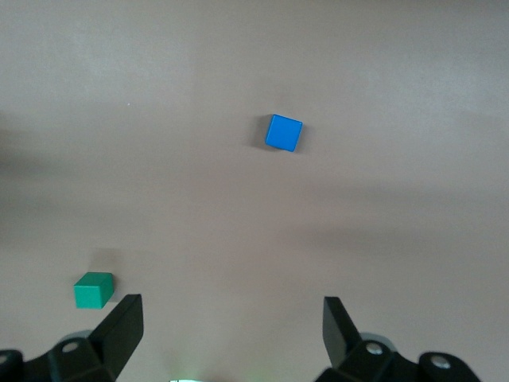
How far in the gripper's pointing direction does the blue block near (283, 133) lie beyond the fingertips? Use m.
Approx. 0.347 m.
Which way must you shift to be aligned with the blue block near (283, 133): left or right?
Right.
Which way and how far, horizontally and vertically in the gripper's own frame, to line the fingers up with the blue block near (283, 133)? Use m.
Right: 0.058 m / up: 0.115 m.
